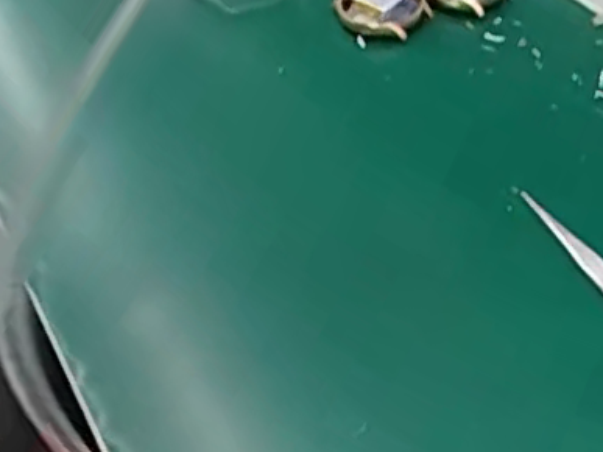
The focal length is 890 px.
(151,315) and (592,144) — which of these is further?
(151,315)

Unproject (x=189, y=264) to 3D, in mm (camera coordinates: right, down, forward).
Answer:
(-88, 30, 720)

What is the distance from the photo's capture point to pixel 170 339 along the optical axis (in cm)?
73.4

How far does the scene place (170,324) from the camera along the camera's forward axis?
28.87 inches

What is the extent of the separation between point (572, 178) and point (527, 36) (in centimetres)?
8.4

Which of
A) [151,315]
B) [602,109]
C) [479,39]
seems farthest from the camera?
[151,315]

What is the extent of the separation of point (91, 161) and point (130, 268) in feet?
0.304

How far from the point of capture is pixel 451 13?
464mm

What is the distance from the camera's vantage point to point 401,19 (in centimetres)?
46.9

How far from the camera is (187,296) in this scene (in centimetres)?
72.3

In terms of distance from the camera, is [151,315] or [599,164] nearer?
[599,164]

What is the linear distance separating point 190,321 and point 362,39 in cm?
33.2

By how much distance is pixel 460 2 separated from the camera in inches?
18.53

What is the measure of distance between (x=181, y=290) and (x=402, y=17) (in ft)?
1.103

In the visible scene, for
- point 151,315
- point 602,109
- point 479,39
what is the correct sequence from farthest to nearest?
point 151,315 > point 479,39 > point 602,109

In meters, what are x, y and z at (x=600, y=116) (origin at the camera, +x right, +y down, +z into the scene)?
(0.141, -0.052, 0.413)

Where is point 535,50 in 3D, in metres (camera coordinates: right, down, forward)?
(0.118, -0.089, 0.446)

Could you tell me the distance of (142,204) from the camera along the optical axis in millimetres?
731

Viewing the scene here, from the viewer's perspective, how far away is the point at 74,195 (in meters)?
0.764

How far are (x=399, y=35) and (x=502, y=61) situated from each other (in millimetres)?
54

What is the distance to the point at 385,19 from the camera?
0.465m

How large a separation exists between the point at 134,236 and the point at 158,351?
9.6cm
